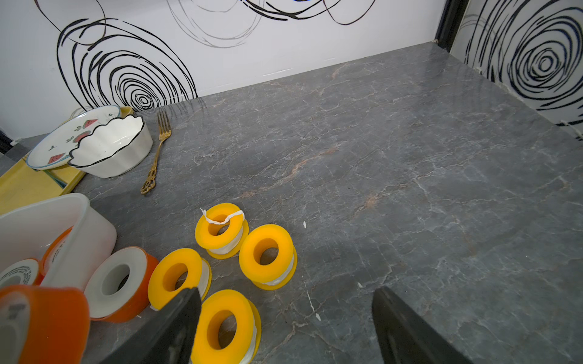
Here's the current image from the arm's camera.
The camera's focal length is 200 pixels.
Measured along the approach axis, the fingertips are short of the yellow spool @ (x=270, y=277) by 7.1 centimetres.
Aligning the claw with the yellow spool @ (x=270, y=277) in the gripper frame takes 1.5 centimetres left and 7.4 centimetres down.
